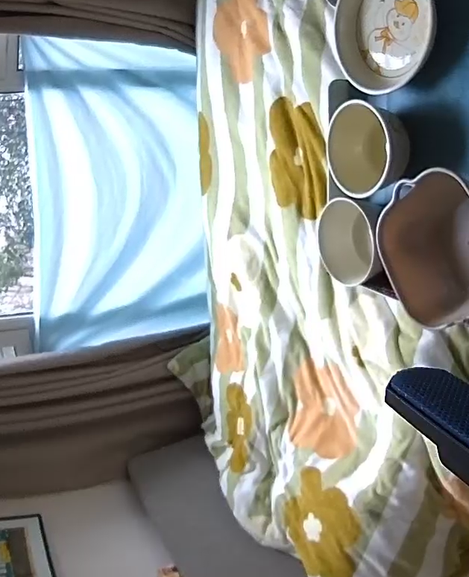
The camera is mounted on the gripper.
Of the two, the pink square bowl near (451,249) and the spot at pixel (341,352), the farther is the spot at pixel (341,352).
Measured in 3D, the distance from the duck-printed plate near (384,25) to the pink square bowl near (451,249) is 28 centimeters.
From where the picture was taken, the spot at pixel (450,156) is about 44 centimeters away.
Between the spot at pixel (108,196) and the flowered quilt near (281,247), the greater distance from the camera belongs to the spot at pixel (108,196).
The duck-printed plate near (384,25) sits 47 centimeters from the camera.
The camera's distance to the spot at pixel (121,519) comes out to 152 centimeters.
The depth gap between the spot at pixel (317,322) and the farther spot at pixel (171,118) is 58 centimeters.
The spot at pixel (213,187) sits 137 centimeters from the camera.
